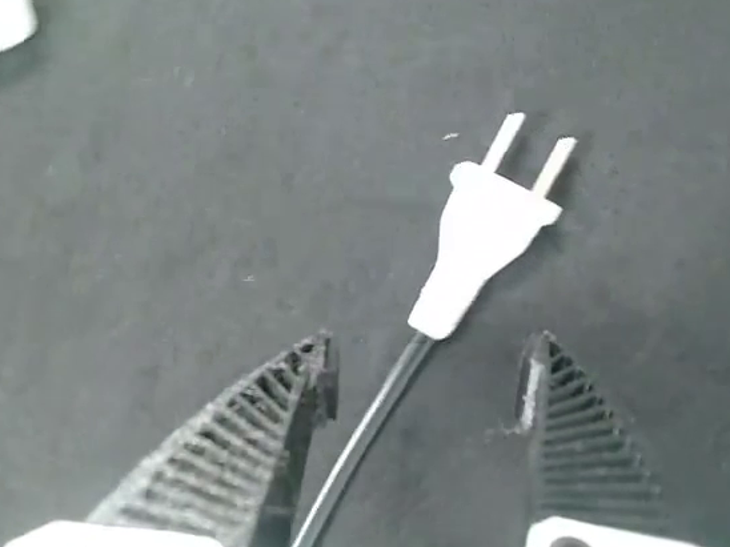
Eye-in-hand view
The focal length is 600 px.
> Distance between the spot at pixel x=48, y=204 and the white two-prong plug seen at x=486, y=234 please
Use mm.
Around 122 mm, point to point.
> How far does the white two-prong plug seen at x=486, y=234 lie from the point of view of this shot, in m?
I'd say 0.148 m.
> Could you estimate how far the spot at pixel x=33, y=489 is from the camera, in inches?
Estimated at 6.8 in.
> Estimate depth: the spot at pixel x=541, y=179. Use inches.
That's 5.8 in.
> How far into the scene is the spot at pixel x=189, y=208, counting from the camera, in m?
0.165 m from the camera.
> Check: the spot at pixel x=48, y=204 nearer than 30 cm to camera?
Yes.
